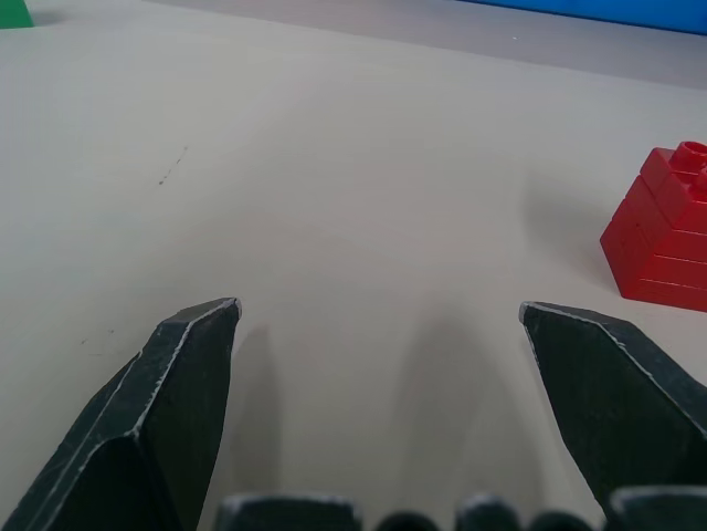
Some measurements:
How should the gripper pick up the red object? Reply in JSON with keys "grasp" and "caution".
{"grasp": "close the jaws on two opposite sides", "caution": "grip low and lift gently so the layers don't come apart"}
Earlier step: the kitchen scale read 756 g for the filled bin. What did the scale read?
756 g
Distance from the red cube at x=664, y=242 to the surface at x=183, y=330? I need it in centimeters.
13.2 cm
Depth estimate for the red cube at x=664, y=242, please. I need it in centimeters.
12.6 cm
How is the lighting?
The lighting is soft and diffuse, with faint shadows on the pale surface.
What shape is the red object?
Blocky, with round studs on top
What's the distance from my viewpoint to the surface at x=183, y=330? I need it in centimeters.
7.3 cm
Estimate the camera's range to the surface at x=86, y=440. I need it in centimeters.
5.6 cm
